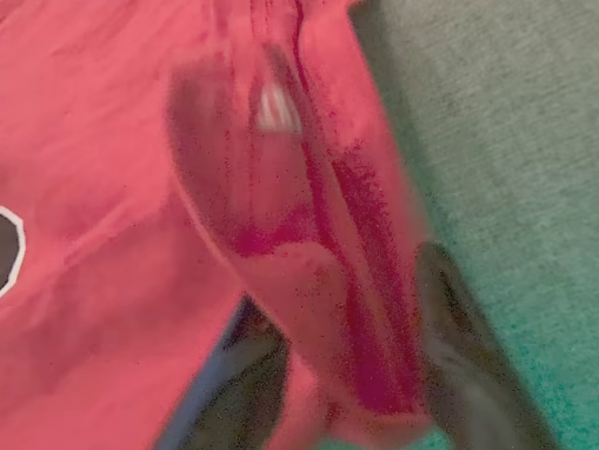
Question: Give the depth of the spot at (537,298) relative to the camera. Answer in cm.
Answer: 11.4 cm

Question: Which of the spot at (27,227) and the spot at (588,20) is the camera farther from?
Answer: The spot at (27,227)

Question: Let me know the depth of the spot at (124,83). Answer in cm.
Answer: 17.8 cm

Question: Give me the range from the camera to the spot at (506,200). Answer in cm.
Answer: 12.2 cm

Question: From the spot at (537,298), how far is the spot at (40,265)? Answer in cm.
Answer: 13.2 cm

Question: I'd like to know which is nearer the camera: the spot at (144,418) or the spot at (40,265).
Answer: The spot at (144,418)

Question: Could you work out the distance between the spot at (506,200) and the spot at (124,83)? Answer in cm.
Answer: 11.8 cm

